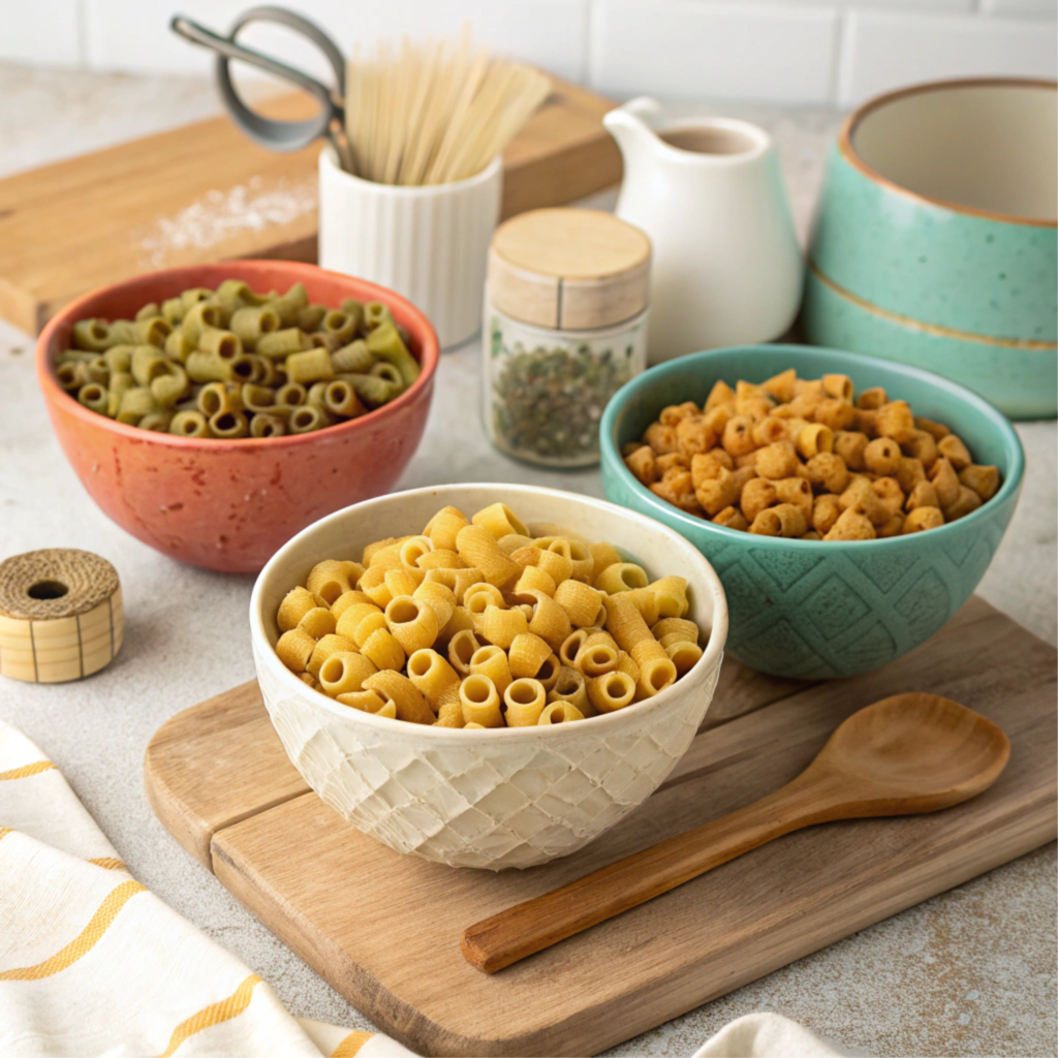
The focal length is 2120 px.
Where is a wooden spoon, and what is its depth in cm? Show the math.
Pixel: (827, 789)
Endpoints: (463, 951), (996, 725)
Span in pixels = √((996 − 463)² + (951 − 725)²) = 579 px
True span ≈ 20.1 cm
Distance from the camera = focal length × true span / span in pixels = 2120 × 20.1 / 579 = 73.6 cm
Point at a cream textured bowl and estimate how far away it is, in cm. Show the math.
Pixel: (499, 764)
Endpoints: (271, 709), (711, 696)
Span in pixels = √((711 − 271)² + (709 − 696)²) = 440 px
True span ≈ 13.9 cm
Distance from the camera = focal length × true span / span in pixels = 2120 × 13.9 / 440 = 67.0 cm
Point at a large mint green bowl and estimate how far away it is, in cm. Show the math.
Pixel: (826, 577)
Endpoints: (603, 414), (968, 596)
Span in pixels = √((968 − 603)² + (596 − 414)²) = 408 px
True span ≈ 14.8 cm
Distance from the camera = focal length × true span / span in pixels = 2120 × 14.8 / 408 = 76.9 cm
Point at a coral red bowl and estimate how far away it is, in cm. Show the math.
Pixel: (247, 470)
Endpoints: (62, 447), (425, 419)
Span in pixels = √((425 − 62)² + (447 − 419)²) = 364 px
True span ≈ 14.1 cm
Distance from the camera = focal length × true span / span in pixels = 2120 × 14.1 / 364 = 82.1 cm
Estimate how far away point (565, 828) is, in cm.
67.6
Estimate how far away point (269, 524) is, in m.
0.822
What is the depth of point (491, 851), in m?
0.678
